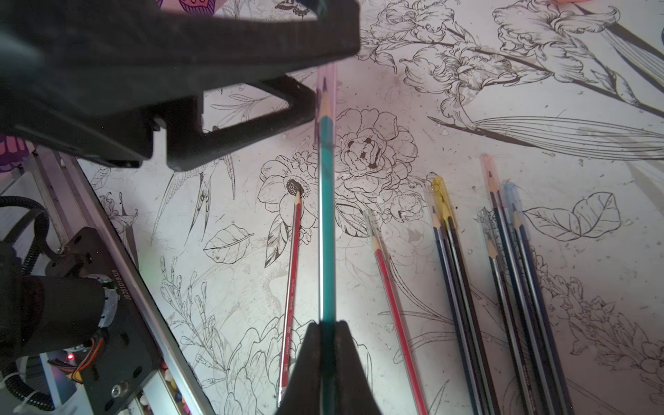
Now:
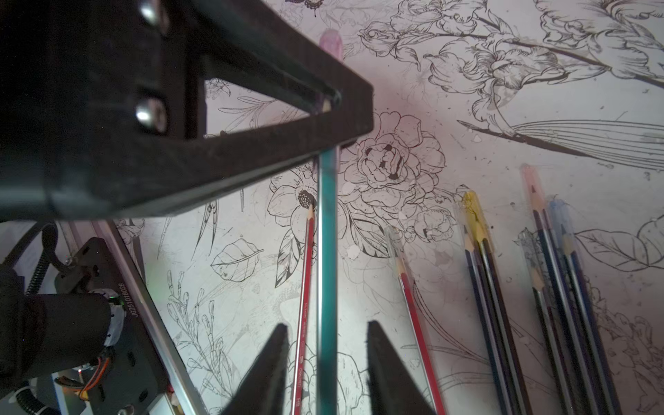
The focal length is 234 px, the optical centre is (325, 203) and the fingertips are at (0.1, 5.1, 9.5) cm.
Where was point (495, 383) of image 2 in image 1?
[457, 339]
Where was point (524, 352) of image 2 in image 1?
[481, 311]
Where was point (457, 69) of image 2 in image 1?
[428, 72]
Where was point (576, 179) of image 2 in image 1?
[525, 166]
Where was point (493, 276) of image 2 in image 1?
[456, 248]
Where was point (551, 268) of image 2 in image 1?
[504, 240]
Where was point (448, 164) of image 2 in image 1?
[420, 154]
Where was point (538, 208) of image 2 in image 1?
[494, 190]
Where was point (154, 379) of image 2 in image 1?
[148, 356]
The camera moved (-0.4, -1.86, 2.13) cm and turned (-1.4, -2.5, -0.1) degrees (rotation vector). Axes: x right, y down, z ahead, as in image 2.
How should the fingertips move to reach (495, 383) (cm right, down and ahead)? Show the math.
Same point in image 1: (457, 339)
Lens distortion: small
With the camera's turn undone = (457, 339) rotated by (1.4, 2.5, 0.1) degrees = (469, 335)
Disparity in y = 335 - 383 = -48 px
Pixels from centre = 335 - 203 = 132 px
Depth = (focal length * move down - pixels from centre * move ahead) / disparity = (234 * (-1.86) - 132 * 2.13) / (-48) = (-435.24 - 281.16) / (-48) = -716.4 / (-48) = 14.9 cm
Right of the camera ~ 10.8 cm
Down from the camera ~ 10.7 cm
From the fingertips = (right, down, depth) - fingertips = (10.8, 10.7, 14.9) - (0.1, 5.1, 9.5) = (10.7, 5.6, 5.4) cm
Would closing now pinch that exact spot? no
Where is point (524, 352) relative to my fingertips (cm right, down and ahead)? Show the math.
Same point in image 1: (481, 311)
Lens distortion: small
With the camera's turn undone = (481, 311) rotated by (1.4, 2.5, 0.1) degrees = (494, 308)
Disparity in y = 308 - 352 = -44 px
Pixels from centre = 308 - 203 = 105 px
Depth = (focal length * move down - pixels from centre * move ahead) / disparity = (234 * (-1.86) - 105 * 2.13) / (-44) = (-435.24 - 223.65) / (-44) = -658.89 / (-44) = 15.0 cm
Right of the camera ~ 12.8 cm
Down from the camera ~ 8.9 cm
From the fingertips = (right, down, depth) - fingertips = (12.8, 8.9, 15.0) - (0.1, 5.1, 9.5) = (12.7, 3.8, 5.5) cm
Would closing now pinch that exact spot? no
